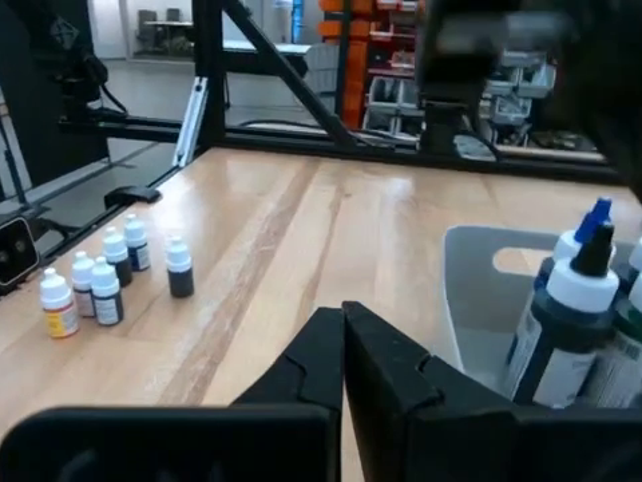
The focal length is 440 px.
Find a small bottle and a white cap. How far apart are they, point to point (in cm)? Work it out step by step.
Small bottle: pixel (58, 300), depth ≈ 28.1 cm
White cap: pixel (179, 261), depth ≈ 32.5 cm
Offset in the image plane ≈ 7.1 cm
Depth offset = 32.5 − 28.1 = 4.4 cm
Total distance = √(offset in the image plane² + depth offset²) = √(7.1² + 4.4²) = 8.4 cm
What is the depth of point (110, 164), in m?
3.19
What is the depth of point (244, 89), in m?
3.76
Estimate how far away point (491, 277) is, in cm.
29.6
